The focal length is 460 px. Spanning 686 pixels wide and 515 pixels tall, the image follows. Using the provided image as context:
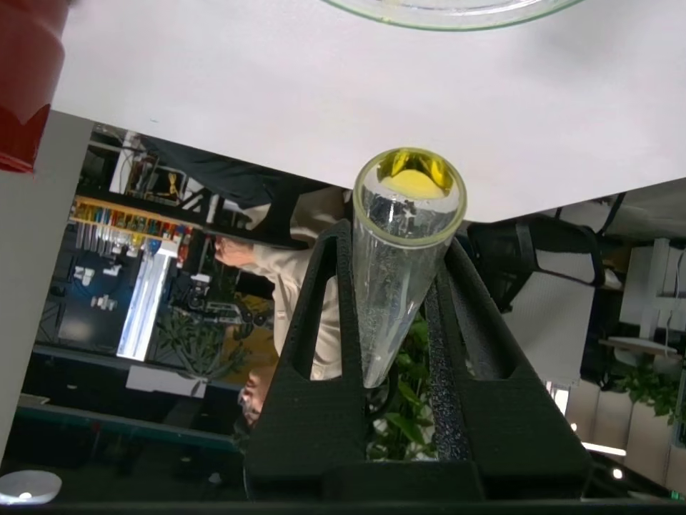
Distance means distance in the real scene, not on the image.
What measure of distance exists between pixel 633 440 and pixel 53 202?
12.696 ft

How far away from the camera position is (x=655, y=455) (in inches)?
124.35

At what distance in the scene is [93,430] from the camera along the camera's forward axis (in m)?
3.57

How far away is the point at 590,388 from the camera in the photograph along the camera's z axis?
139.86 inches

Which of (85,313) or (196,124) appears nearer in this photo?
(196,124)

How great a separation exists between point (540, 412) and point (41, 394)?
4314mm

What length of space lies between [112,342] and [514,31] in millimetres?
3930

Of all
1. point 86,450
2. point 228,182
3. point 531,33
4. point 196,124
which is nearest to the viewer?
point 531,33

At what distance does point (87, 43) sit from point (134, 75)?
0.119 feet

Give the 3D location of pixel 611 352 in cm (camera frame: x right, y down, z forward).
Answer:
(189.2, 66.7, 320.7)

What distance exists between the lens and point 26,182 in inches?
27.68

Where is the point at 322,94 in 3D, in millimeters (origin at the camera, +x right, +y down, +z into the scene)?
(-12, -98, 278)

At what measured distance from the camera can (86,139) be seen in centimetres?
86.0

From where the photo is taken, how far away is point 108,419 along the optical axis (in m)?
3.58

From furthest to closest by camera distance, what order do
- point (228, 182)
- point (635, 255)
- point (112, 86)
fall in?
point (635, 255)
point (228, 182)
point (112, 86)

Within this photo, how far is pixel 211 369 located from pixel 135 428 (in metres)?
0.77

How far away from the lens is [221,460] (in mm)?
3631

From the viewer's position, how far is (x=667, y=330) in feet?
9.32

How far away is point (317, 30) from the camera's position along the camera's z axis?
208 mm

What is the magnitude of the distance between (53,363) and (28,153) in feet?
13.28

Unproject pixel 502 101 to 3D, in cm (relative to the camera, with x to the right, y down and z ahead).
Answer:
(8.1, -7.9, 23.0)

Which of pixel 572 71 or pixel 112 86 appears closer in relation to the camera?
pixel 572 71

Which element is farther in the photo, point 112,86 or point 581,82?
point 112,86
